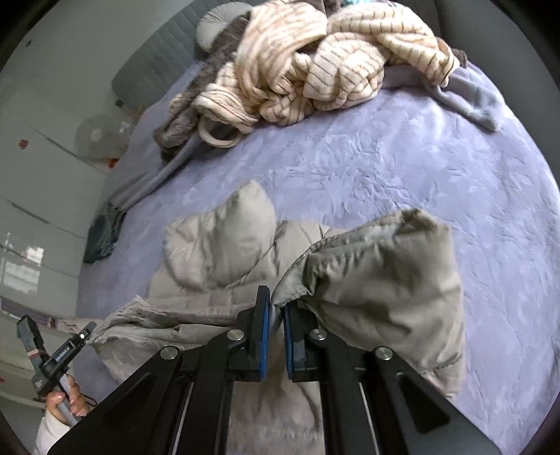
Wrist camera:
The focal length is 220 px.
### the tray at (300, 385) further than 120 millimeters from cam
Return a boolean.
Can't see any tray.

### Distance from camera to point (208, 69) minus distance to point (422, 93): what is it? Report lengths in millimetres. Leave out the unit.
76

